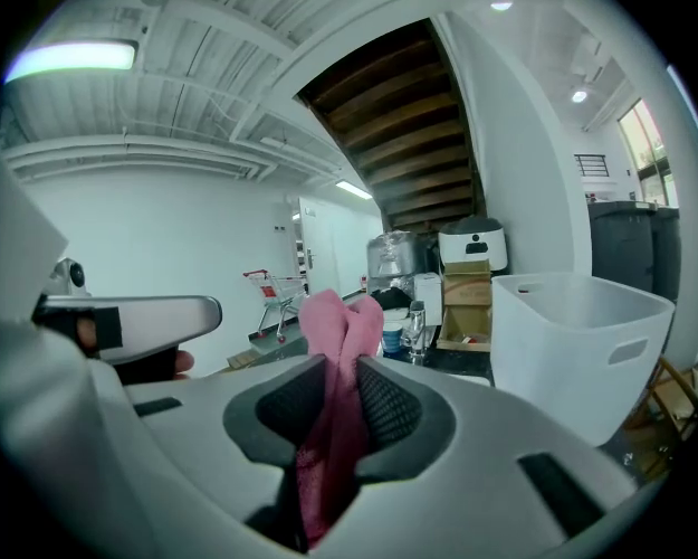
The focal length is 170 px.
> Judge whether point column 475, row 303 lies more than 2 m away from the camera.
No
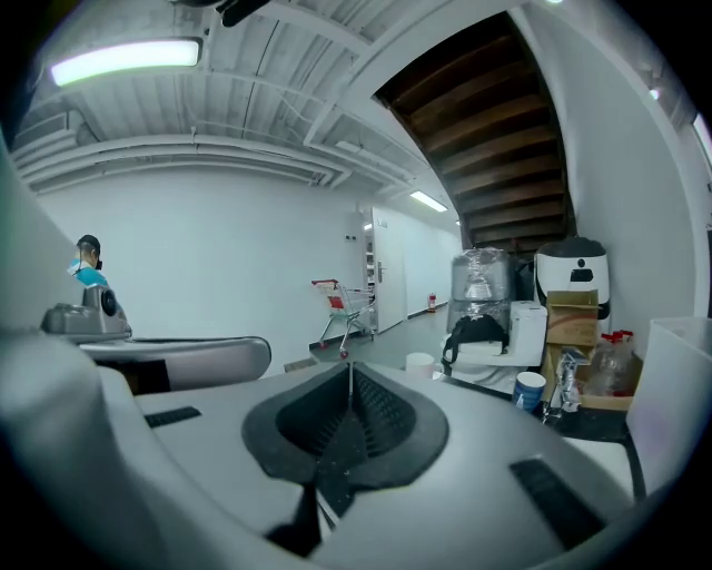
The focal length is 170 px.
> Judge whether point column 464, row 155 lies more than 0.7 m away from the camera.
Yes
